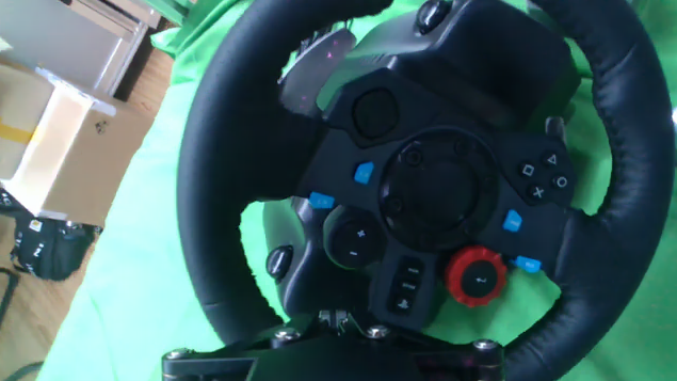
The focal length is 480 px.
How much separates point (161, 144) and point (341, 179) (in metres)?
0.495

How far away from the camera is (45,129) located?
1.653 meters

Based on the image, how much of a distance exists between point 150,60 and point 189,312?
1.636 metres

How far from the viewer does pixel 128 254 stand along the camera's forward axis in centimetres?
61.1

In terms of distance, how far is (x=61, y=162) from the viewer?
5.203 ft

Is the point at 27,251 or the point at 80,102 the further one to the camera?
the point at 27,251

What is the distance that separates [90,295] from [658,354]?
615 mm

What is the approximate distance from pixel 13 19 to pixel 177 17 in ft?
4.689

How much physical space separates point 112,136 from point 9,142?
0.321 m

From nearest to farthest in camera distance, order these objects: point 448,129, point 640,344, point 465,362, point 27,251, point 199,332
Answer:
1. point 465,362
2. point 448,129
3. point 640,344
4. point 199,332
5. point 27,251

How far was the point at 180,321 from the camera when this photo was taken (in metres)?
0.551

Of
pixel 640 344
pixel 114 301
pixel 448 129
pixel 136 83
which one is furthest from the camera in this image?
pixel 136 83

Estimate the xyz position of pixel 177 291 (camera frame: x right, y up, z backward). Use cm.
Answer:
(-18.7, -11.8, -56.3)

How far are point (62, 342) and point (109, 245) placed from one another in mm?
138

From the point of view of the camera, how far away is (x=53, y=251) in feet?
6.871

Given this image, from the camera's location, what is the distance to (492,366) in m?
0.121

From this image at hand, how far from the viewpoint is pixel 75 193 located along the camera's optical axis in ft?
5.523

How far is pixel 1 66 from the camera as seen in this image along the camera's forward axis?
59.40 inches

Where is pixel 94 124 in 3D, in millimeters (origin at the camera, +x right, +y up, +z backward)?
(-818, 222, -1626)

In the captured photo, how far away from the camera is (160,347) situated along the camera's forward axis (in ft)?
1.818

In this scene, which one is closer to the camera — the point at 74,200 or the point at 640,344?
the point at 640,344

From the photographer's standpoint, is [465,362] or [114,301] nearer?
[465,362]

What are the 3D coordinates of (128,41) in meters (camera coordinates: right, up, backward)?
(-0.833, 0.592, -1.922)
